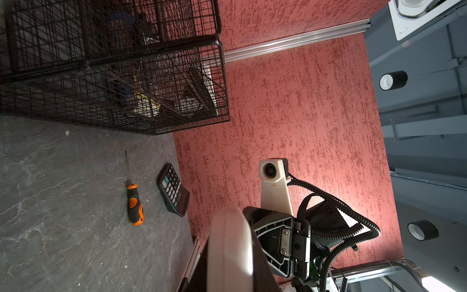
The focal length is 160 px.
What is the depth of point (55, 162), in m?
0.22
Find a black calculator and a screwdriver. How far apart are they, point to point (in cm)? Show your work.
Black calculator: pixel (175, 195), depth ≈ 54.7 cm
Screwdriver: pixel (135, 206), depth ≈ 34.6 cm
Offset in the image plane ≈ 4.0 cm
Depth offset = 54.7 − 34.6 = 20.1 cm
Straight-line distance = √(offset in the image plane² + depth offset²) = √(4.0² + 20.1²) = 20.5 cm
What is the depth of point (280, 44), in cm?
73.3
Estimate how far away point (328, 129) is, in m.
0.76
